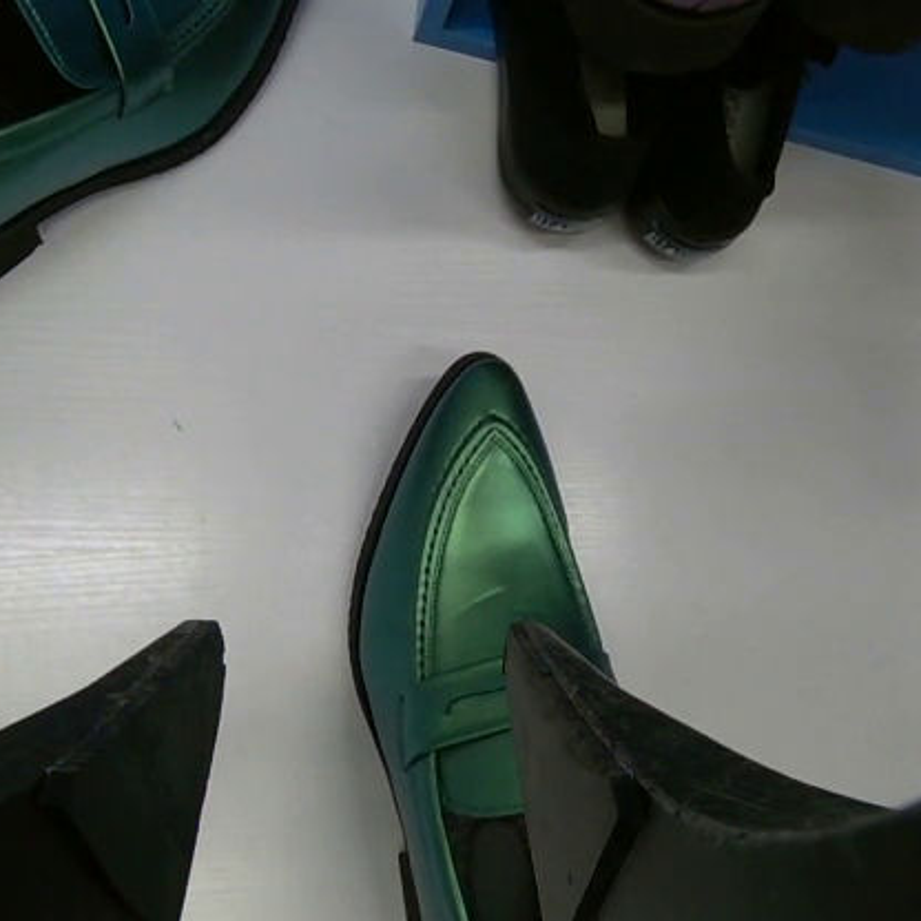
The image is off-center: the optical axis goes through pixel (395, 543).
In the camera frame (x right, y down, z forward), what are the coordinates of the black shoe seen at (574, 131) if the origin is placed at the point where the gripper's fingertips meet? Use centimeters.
[8.3, -19.4, 22.1]
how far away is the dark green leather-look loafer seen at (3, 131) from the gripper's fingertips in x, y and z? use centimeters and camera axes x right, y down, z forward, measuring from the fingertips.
[-13.6, -16.5, 16.1]
